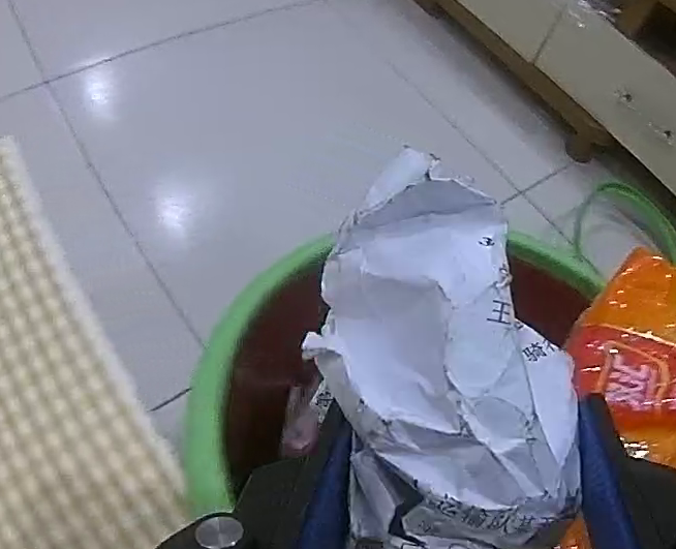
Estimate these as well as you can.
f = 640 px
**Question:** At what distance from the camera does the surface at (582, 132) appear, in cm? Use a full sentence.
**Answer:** From the viewpoint of this photo, the surface at (582, 132) is 107.0 centimeters away.

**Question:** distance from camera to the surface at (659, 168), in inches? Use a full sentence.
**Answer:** From the viewpoint of this photo, the surface at (659, 168) is 38.9 inches away.

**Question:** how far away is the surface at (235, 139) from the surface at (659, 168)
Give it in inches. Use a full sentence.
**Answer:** The surface at (659, 168) and the surface at (235, 139) sit about 28.1 inches from each other.

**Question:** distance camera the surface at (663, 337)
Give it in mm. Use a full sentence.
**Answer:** The surface at (663, 337) sits 189 millimeters from the camera.

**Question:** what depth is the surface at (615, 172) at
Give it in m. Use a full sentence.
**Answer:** The z-distance from the camera to the surface at (615, 172) is 1.104 meters.

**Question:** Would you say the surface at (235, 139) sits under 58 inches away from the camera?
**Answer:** yes

